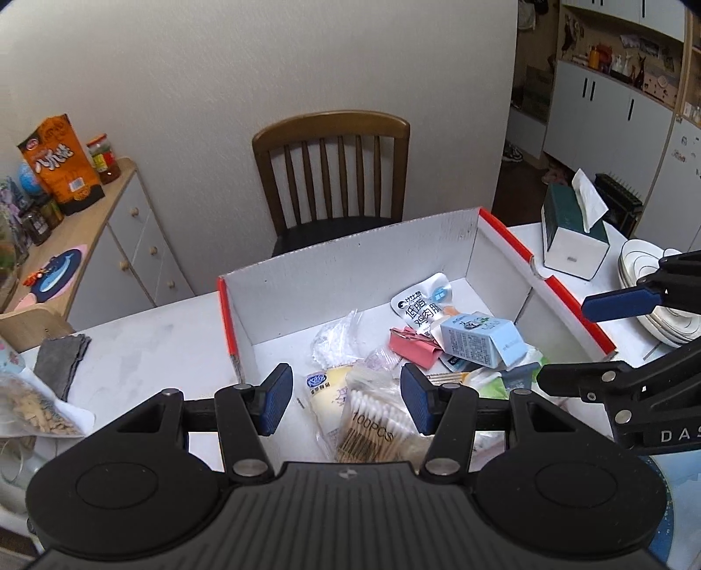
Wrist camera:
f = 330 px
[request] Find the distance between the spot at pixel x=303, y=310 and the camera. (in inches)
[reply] around 13.5 inches
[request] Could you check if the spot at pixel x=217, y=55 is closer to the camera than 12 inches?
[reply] no
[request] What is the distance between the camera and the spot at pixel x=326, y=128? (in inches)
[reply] around 34.1 inches
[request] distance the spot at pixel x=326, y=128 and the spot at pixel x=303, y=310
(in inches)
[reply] around 28.3 inches
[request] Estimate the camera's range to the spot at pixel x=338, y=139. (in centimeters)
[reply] around 91.8 centimeters
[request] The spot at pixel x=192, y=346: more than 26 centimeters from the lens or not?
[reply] yes
